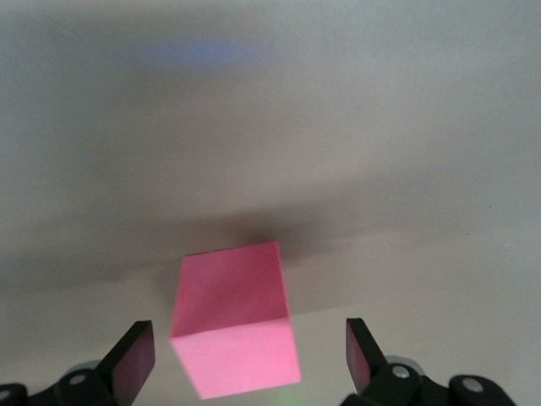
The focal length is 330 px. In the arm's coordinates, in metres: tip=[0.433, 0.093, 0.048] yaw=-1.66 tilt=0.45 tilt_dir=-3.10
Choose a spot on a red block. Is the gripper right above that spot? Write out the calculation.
Red block: at (232, 330)
Spot straight below the gripper: (251, 323)
Error right in the image ≈ -0.009 m
Error up in the image ≈ 0.001 m
Image right, in the arm's axes = (cos(yaw), sin(yaw)) = (cos(-1.66), sin(-1.66)) = (-0.089, -0.996)
Image up, in the arm's axes = (-sin(yaw), cos(yaw)) = (0.996, -0.089)
Move = error right * image right + error up * image up = -0.009 * (-0.089, -0.996) + 0.001 * (0.996, -0.089) = (0.002, 0.009) m
Goal = tip + move = (0.433, 0.093) + (0.002, 0.009) = (0.435, 0.102) m
Distance to move = sqrt(0.002^2 + 0.009^2) = 0.009 m
Lined up (within 0.02 m)? 0.009 < 0.02, so yes
